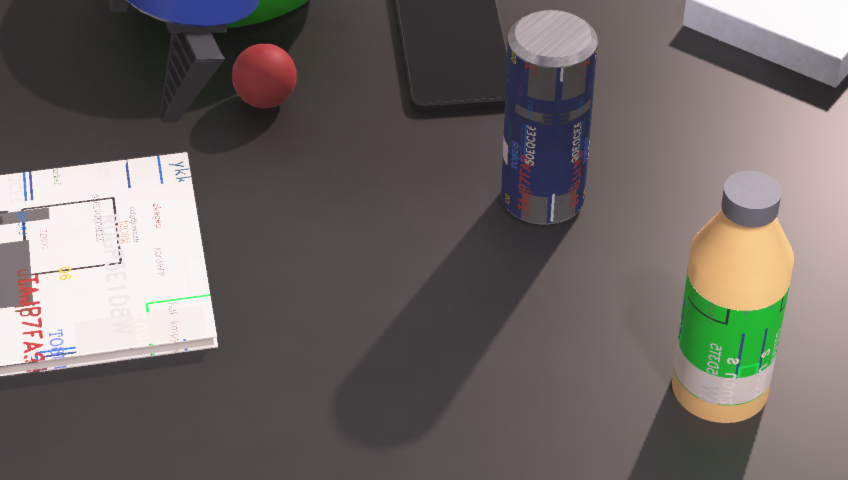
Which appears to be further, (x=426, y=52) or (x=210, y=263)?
(x=426, y=52)

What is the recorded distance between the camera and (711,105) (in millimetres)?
1299

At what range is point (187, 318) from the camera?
1141 millimetres

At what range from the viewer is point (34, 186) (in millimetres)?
1224

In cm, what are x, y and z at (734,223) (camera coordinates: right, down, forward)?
(16.3, -0.9, 101.4)

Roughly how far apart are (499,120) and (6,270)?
0.339 m

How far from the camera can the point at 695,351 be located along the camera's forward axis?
1.070 metres

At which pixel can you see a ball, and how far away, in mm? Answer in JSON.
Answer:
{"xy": [264, 75], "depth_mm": 1264}

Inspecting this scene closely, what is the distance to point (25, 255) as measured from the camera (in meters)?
1.179

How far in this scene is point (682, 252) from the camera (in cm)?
119.7

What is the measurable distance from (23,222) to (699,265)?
0.431 metres

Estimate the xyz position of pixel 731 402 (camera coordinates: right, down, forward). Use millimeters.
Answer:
(173, 91, 1085)

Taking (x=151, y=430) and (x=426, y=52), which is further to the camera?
(x=426, y=52)

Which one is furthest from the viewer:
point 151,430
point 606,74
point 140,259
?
point 606,74

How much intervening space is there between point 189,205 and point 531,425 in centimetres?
27.0

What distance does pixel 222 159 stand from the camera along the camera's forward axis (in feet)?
4.125

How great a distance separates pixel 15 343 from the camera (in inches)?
44.34

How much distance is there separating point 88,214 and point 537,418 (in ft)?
1.039
